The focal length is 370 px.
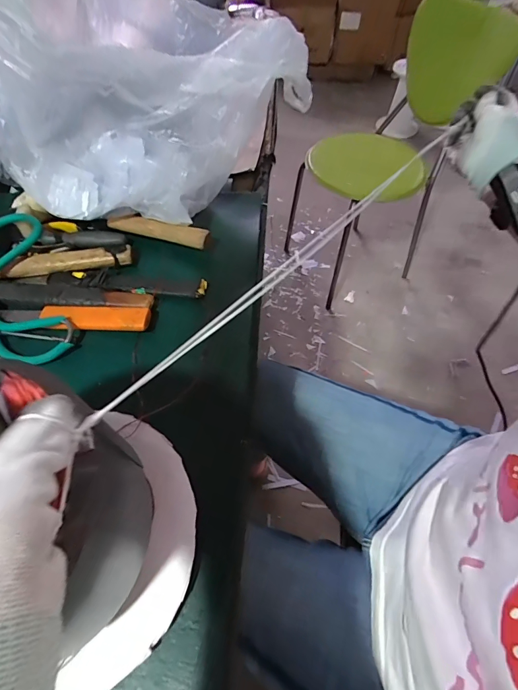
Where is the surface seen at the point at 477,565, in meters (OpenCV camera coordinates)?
(0.147, 0.150, 0.257)

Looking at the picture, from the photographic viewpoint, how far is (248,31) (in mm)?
377

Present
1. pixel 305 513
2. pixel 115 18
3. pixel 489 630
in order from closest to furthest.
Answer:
1. pixel 489 630
2. pixel 115 18
3. pixel 305 513

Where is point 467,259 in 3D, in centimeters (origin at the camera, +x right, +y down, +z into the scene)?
(86.8, -35.8, 159.0)

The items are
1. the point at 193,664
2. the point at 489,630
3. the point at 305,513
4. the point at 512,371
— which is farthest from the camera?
the point at 512,371

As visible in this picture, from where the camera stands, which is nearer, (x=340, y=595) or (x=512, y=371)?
(x=340, y=595)

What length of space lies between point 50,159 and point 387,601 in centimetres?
61.0

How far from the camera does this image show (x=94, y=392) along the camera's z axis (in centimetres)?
34.3

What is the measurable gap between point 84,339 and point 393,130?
248.9 centimetres

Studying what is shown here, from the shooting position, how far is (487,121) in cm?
47.4

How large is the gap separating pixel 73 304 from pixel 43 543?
0.336 m

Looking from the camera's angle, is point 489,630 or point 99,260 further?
point 99,260

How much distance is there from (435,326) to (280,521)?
0.882m

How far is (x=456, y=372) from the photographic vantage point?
4.174 feet

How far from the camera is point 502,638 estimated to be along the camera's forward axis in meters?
0.206

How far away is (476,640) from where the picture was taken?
0.735 feet

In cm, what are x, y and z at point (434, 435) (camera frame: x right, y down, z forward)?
(23.2, 12.1, 50.2)

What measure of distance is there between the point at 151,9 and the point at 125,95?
0.350ft

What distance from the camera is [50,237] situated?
445mm

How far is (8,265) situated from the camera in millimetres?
411

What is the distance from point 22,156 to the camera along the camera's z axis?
425mm

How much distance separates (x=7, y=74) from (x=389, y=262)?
1465 millimetres
